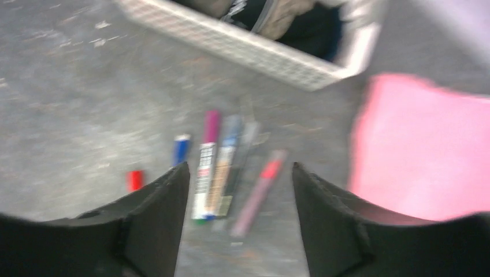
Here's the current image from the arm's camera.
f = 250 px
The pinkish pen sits 6.7in from the gripper's fingertips.
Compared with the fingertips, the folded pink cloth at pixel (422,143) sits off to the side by 8.8in right.
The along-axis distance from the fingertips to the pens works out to 3.3in.
